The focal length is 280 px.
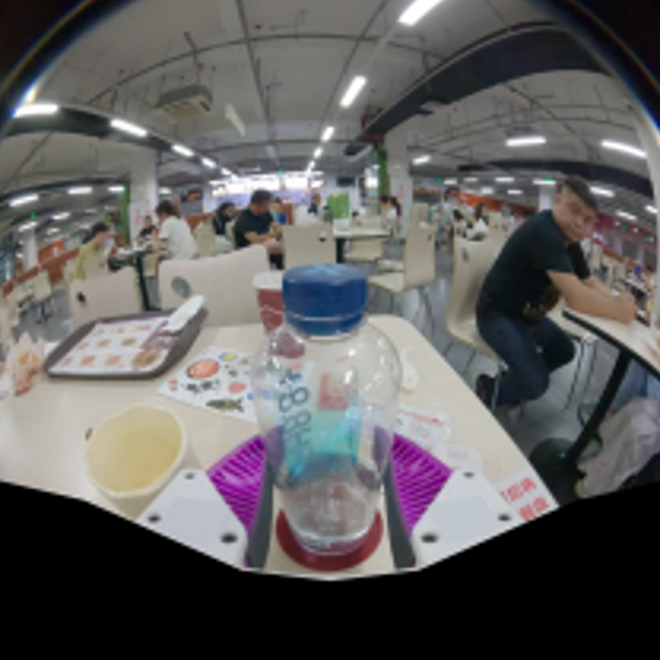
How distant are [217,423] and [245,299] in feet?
1.749

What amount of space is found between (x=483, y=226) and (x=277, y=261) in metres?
2.824

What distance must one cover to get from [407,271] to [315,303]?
175.4 cm

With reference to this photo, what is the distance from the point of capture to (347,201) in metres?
2.341

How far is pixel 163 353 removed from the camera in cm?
44.7

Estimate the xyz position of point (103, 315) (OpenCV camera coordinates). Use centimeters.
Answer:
(-78.2, -4.8, 70.9)

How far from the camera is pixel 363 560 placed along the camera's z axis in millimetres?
158

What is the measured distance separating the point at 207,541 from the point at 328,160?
835.4 cm

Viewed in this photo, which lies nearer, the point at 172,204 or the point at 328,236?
the point at 328,236

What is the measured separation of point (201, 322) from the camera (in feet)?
1.743

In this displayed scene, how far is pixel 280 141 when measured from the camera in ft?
20.138

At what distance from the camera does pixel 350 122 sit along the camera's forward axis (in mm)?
5366

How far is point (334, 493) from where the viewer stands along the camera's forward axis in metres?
0.099

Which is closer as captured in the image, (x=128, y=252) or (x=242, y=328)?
(x=242, y=328)

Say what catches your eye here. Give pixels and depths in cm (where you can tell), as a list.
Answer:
- printed leaflet [217,376]: 39.9 cm
- dark tray [118,347]: 46.0 cm
- red round coaster [328,556]: 15.7 cm
- clear plastic water bottle [328,420]
- blue cap [328,296]: 7.8 cm
- pale cup [134,455]: 17.3 cm

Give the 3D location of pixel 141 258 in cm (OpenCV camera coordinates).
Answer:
(-211.4, -79.4, 249.2)

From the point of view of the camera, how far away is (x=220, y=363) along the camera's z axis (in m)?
0.433

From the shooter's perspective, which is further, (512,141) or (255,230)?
(512,141)
